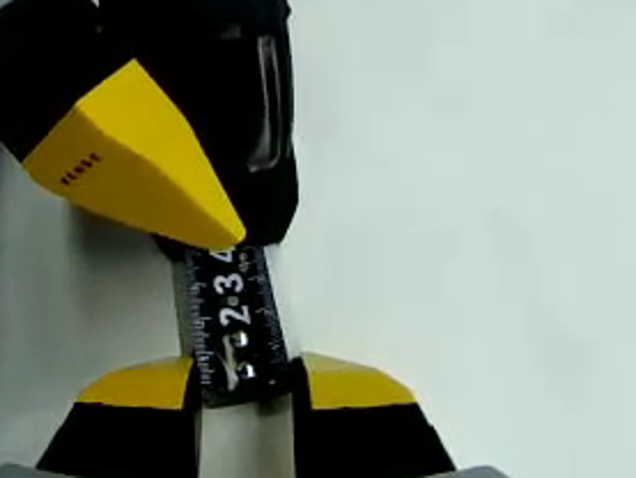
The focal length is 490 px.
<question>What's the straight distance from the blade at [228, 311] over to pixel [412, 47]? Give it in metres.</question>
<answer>It's about 0.141 metres.</answer>
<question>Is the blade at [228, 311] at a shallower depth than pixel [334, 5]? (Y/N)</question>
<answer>Y</answer>
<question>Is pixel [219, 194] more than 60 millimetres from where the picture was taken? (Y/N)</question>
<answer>Y</answer>
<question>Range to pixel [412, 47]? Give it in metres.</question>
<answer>Its depth is about 0.199 metres.</answer>
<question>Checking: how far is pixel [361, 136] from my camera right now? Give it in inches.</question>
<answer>Pixel [361, 136] sits about 6.8 inches away.</answer>
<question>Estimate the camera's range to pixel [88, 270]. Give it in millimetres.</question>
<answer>Approximately 140 millimetres.</answer>
